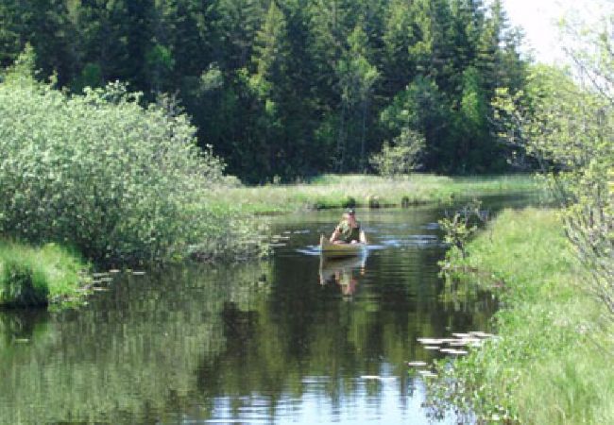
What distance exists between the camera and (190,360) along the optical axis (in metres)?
19.5

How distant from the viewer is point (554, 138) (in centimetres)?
2238

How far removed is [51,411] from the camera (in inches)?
622

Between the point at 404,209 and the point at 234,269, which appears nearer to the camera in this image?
the point at 234,269

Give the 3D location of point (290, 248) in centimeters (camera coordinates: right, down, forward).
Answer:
(-62, 137, 3984)

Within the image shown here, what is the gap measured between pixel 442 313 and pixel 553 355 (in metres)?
8.97

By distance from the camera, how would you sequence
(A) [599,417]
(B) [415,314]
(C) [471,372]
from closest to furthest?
(A) [599,417] < (C) [471,372] < (B) [415,314]

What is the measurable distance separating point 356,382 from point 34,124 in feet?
52.9

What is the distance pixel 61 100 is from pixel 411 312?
1435cm

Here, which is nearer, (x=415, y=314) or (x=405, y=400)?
(x=405, y=400)

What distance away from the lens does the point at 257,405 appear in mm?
15836

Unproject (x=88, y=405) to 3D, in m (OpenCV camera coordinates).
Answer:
(-3.34, 2.95, 16.14)

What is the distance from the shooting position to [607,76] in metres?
20.5

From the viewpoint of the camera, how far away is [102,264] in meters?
31.9

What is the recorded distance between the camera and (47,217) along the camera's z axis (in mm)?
30250

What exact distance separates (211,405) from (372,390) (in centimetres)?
267

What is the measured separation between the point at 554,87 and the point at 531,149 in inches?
56.3

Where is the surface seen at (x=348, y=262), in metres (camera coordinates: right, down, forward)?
(1.41, 1.70, 36.16)

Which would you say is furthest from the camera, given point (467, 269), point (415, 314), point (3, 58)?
point (3, 58)

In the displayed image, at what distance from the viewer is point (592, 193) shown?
592 inches

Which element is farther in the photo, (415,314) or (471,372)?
(415,314)

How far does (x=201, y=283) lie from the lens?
30234 mm

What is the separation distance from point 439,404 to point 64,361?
24.2 ft
